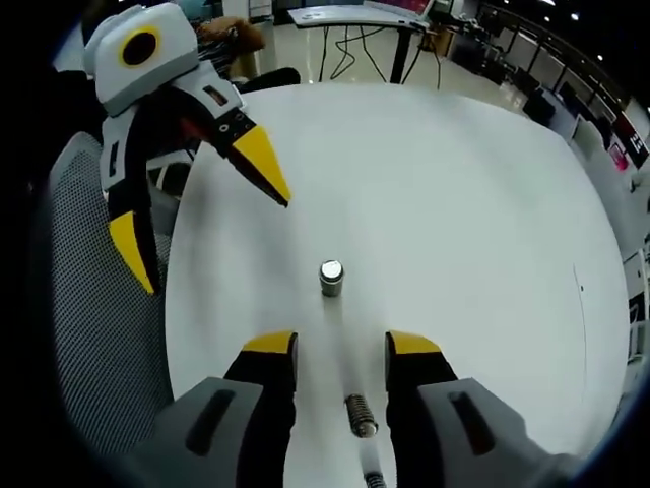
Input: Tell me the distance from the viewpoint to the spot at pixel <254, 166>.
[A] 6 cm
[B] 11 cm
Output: [B] 11 cm
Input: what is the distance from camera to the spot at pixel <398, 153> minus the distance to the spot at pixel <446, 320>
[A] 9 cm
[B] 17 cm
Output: [A] 9 cm
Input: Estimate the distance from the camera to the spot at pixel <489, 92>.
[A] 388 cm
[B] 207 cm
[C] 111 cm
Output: [B] 207 cm
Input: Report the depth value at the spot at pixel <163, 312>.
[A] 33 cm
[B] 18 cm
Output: [B] 18 cm
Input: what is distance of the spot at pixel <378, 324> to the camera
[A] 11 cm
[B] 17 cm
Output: [B] 17 cm
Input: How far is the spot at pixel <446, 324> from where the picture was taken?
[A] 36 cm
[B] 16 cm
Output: [B] 16 cm
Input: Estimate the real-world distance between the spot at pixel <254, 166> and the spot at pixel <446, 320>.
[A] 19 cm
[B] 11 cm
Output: [A] 19 cm
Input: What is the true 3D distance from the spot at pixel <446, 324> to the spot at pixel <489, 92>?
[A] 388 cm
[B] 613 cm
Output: [A] 388 cm
